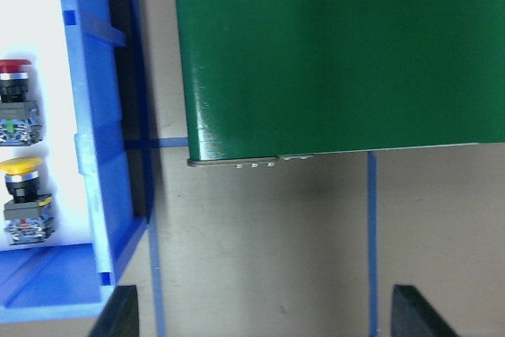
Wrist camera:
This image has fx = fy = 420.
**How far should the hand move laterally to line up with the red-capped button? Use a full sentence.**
With respect to the gripper tips, the lateral displacement of the red-capped button is 21.4 centimetres to the left.

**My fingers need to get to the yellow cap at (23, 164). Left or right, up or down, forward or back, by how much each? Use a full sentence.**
The move that takes the tool tip to the yellow cap at (23, 164), in its own frame, is 20.9 centimetres to the left, 1.3 centimetres up and 22.1 centimetres forward.

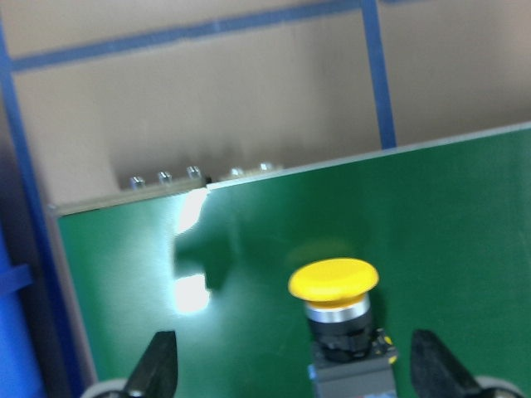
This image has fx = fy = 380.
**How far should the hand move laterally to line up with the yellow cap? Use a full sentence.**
With respect to the gripper tips, the lateral displacement of the yellow cap is 1.8 centimetres to the right.

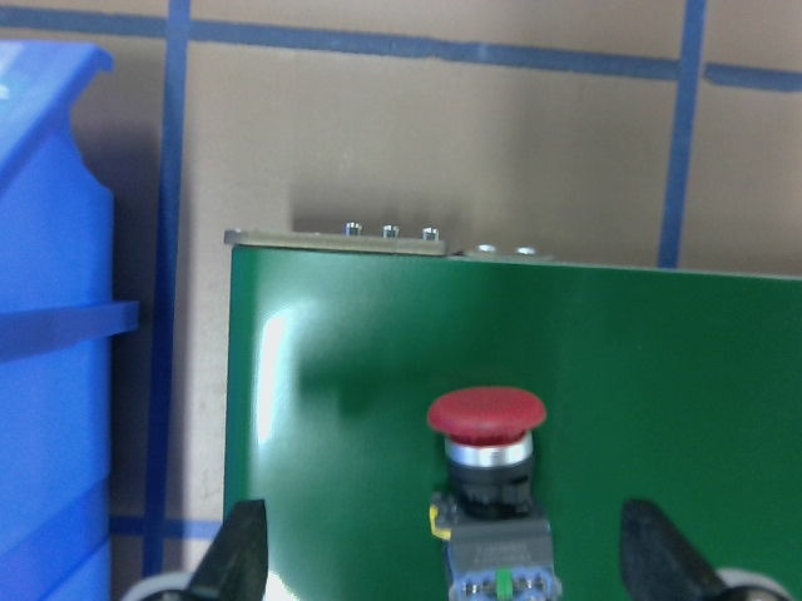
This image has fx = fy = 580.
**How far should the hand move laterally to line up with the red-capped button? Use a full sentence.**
With respect to the gripper tips, the lateral displacement of the red-capped button is 1.6 centimetres to the right.

